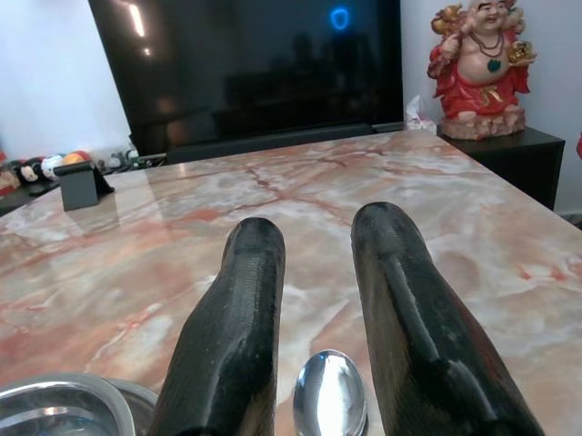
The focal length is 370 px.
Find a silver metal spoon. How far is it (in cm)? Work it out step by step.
Position in the image: (329, 393)
Opposite edges: (294, 392), (365, 392)
Span in pixels = 365 − 294 = 71 px
True span ≈ 3.9 cm
Distance = focal length × true span ÷ span in pixels = 370 × 3.9 ÷ 71 = 20.3 cm
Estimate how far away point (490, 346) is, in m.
0.062
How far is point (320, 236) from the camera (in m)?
0.394
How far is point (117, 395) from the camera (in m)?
0.177
